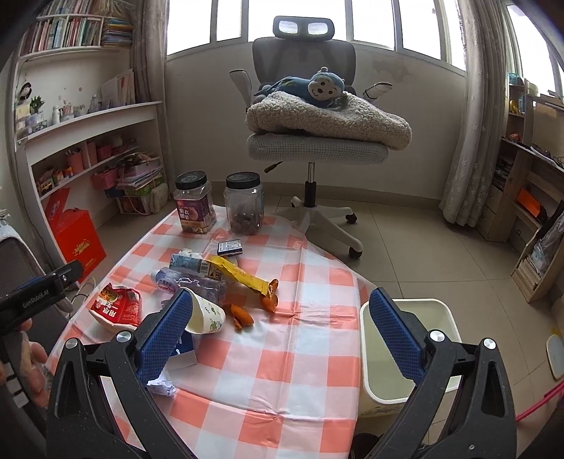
Tell me how far it is between pixel 124,83 and pixel 429,243. [cm] No need to be exact.
219 centimetres.

Say the depth of pixel 391,136. [cm] No need to be exact.
59 centimetres.

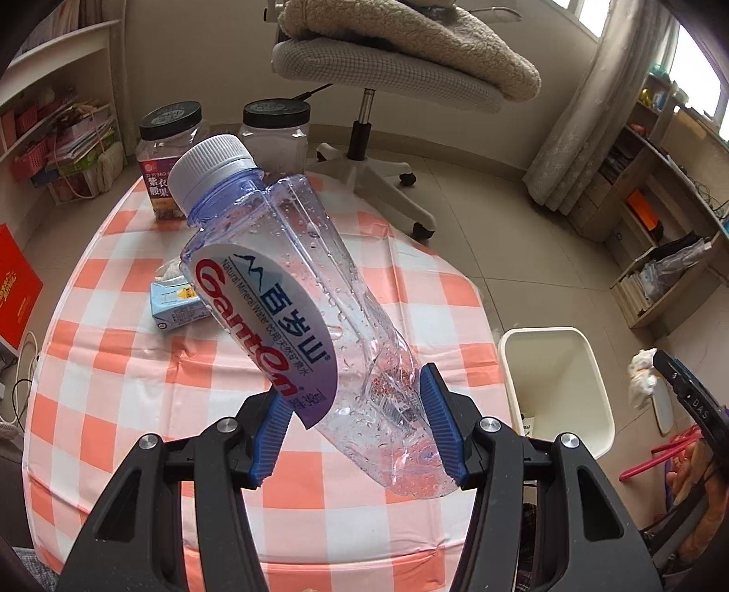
Tell me how far it is between pixel 591,267 and pixel 558,380. [cm] No need to be exact.
103 centimetres.

Say the depth of pixel 434,208. [cm] No need to be exact.
96 centimetres.

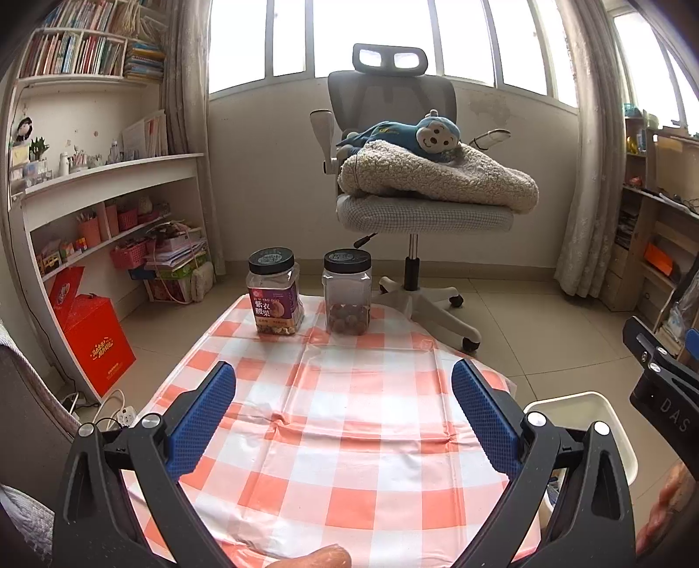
Tell me how far it is between pixel 330,164 and pixel 133,407. [cm] No need to be exact.
109 centimetres.

Say the depth of pixel 330,151. [cm] No need to be exact.
82 centimetres.

